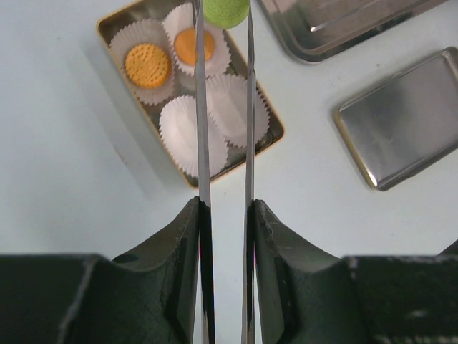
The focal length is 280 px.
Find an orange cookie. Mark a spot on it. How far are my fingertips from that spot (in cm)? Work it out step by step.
Where the fingertips would meet: at (227, 207), depth ≈ 14.9 cm
Orange cookie: at (147, 64), depth ≈ 30.3 cm
Ahead = object depth − fingertip depth = 30.3 − 14.9 = 15.4 cm
Right of the fingertips ≈ -9.0 cm
Down from the fingertips ≈ -13.8 cm
Straight-line distance = √(ahead² + right² + down²) = √(15.4² + (-9.0)² + (-13.8)²) = 22.6 cm
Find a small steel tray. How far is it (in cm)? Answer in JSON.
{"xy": [154, 12], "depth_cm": 29.6}
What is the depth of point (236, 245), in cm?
32.1
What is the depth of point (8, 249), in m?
0.288
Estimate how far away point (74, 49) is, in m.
0.308
